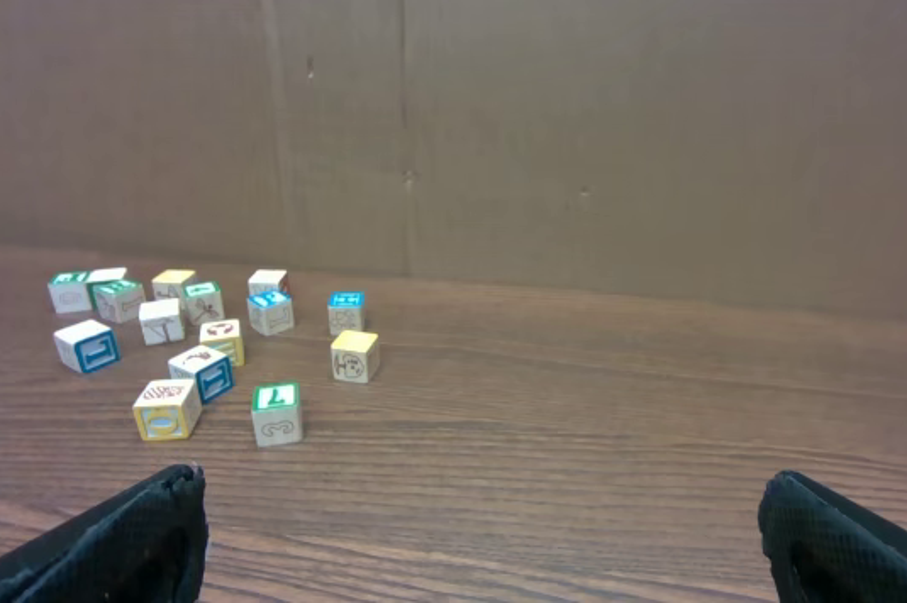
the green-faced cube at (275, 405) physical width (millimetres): 31
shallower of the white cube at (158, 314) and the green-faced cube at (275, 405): green-faced cube
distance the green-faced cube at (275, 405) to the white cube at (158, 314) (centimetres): 19
